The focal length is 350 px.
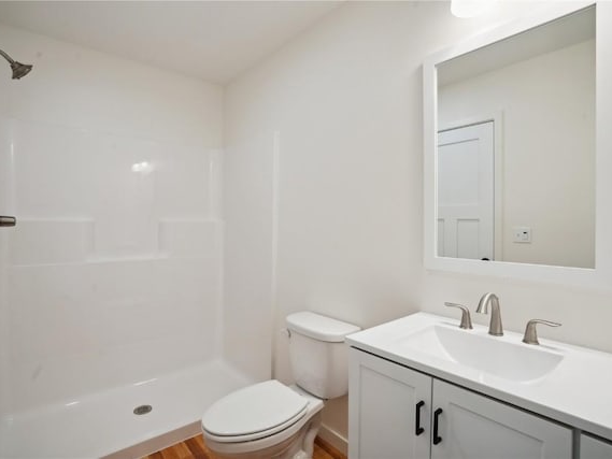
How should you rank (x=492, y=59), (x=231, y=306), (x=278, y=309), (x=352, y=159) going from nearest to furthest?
(x=492, y=59)
(x=352, y=159)
(x=278, y=309)
(x=231, y=306)

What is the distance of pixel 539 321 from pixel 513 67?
87 cm

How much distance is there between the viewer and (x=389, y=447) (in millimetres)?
1081

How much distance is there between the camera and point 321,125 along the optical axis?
197 cm

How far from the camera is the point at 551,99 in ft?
3.76

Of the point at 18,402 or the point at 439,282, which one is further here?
the point at 18,402

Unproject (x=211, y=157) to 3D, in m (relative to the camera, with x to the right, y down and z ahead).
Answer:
(-0.78, -0.59, 2.86)

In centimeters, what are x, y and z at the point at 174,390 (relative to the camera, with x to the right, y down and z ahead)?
(-93, 114, 246)

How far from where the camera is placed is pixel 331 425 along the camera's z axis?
1902mm

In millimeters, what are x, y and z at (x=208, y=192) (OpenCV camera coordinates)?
(-800, -299, 2835)

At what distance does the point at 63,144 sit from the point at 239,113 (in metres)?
1.20

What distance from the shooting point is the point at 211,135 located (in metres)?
2.87

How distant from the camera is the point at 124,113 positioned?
2.46m

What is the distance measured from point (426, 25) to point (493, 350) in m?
1.31

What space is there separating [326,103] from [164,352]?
213cm

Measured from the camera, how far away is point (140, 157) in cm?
252

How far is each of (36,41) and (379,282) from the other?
8.19ft

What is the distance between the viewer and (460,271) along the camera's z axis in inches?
52.8

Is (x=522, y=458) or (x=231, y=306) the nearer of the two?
(x=522, y=458)

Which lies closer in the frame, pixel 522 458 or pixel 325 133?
pixel 522 458

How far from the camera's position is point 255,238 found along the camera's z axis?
2.48 m

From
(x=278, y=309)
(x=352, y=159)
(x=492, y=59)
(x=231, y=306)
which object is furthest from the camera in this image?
(x=231, y=306)

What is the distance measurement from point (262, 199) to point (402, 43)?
1.28 m
